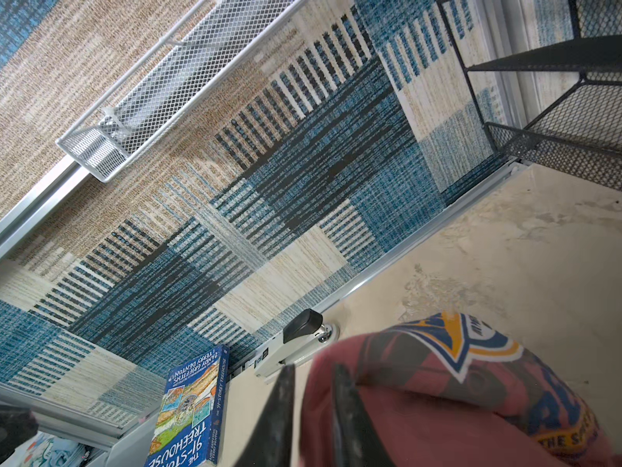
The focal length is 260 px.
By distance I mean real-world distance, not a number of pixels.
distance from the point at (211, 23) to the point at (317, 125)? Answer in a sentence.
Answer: In the real scene, the point at (211, 23) and the point at (317, 125) are separated by 17.0 cm, point to point.
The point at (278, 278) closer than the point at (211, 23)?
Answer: No.
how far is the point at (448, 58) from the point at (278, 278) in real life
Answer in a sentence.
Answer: The direct distance between the point at (278, 278) and the point at (448, 58) works out to 43.5 cm.
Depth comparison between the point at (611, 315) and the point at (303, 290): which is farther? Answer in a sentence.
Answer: When the point at (611, 315) and the point at (303, 290) are compared by camera distance, the farther is the point at (303, 290).
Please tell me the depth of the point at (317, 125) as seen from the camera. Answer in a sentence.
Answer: The point at (317, 125) sits 38.8 cm from the camera.
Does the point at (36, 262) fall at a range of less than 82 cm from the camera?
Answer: Yes.
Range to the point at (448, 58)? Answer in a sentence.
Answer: The distance from the camera to the point at (448, 58) is 37.7 cm.
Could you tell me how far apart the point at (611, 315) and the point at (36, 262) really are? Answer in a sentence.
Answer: The 3D distance between the point at (611, 315) and the point at (36, 262) comes to 72.2 cm.
